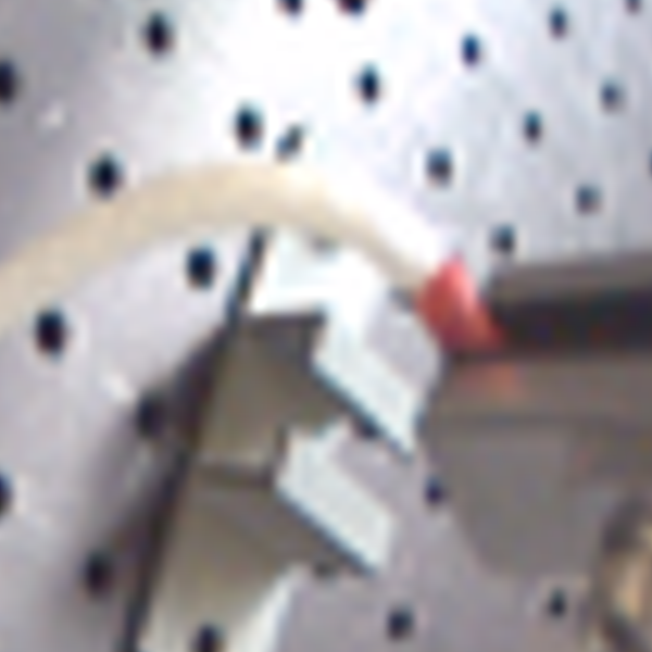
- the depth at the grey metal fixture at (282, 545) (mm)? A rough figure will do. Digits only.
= 250
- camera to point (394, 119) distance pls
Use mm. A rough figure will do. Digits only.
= 285
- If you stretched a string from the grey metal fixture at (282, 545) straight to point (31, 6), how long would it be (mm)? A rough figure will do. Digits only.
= 89
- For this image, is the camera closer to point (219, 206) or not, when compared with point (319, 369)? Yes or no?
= yes
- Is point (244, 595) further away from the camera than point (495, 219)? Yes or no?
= no
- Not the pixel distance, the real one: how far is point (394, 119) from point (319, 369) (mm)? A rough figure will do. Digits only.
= 67
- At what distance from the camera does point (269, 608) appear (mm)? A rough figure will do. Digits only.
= 255
